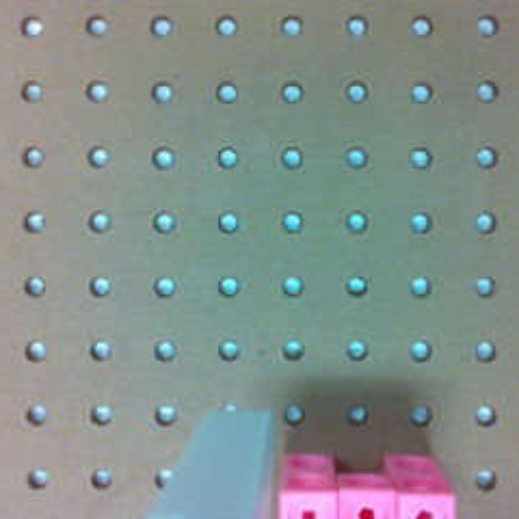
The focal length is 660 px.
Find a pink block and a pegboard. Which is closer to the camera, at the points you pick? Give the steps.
Pink block: at (427, 496), depth ≈ 22.1 cm
Pegboard: at (481, 113), depth ≈ 25.8 cm
Comparison: 22.1 < 25.8
Closer to the camera: pink block
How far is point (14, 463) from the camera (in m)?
0.263
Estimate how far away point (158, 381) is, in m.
0.261
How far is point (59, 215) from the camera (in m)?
0.260
